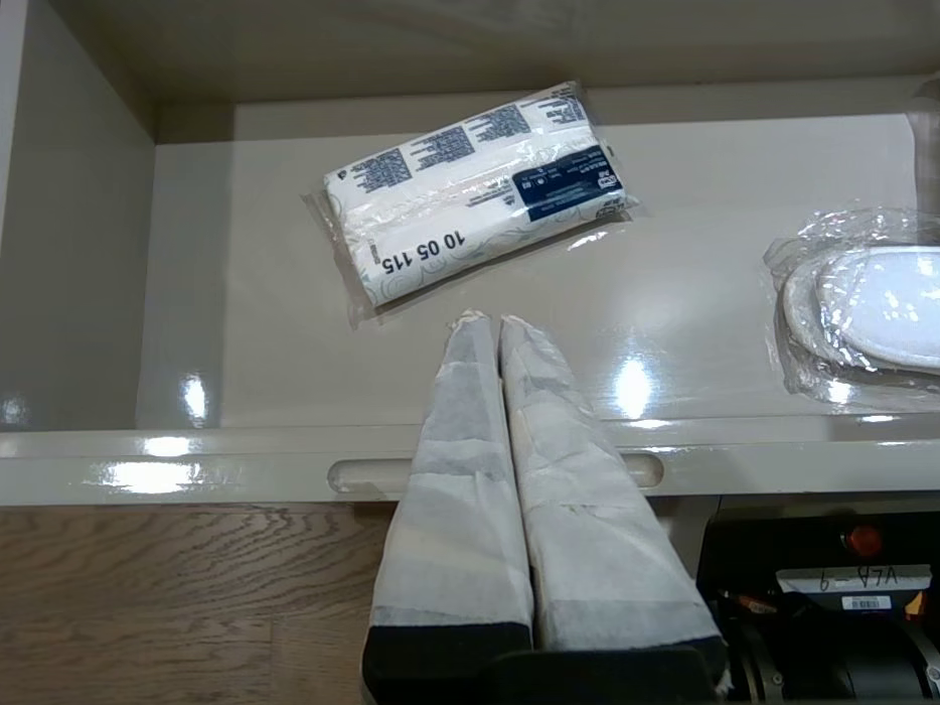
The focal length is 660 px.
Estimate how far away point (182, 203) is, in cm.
48.6
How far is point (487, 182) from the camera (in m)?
0.438
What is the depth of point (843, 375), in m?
0.434
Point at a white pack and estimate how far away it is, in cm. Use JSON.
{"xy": [475, 191], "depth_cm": 43.7}
